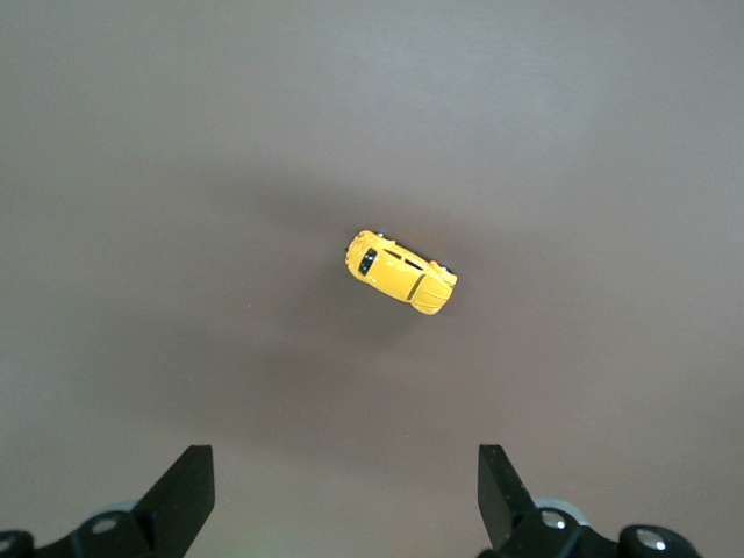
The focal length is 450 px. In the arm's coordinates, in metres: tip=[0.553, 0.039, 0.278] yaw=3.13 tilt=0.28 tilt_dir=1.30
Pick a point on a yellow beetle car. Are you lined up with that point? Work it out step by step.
Yellow beetle car: at (400, 271)
Where the gripper would land: (383, 254)
Error right in the image ≈ 0.015 m
Error up in the image ≈ -0.014 m
Image right, in the arm's axes = (cos(yaw), sin(yaw)) = (cos(3.13), sin(3.13)) = (-1.000, 0.012)
Image up, in the arm's axes = (-sin(yaw), cos(yaw)) = (-0.012, -1.000)
Move = error right × image right + error up × image up = 0.015 × (-1.000, 0.012) + (-0.014) × (-0.012, -1.000) = (-0.015, 0.014) m
New position = tip + move = (0.553, 0.039) + (-0.015, 0.014) = (0.538, 0.053) m
Length of the move = √((-0.015)² + 0.014²) = 0.021 m
Lined up (within 0.02 m)? 0.021 ≥ 0.02, so no
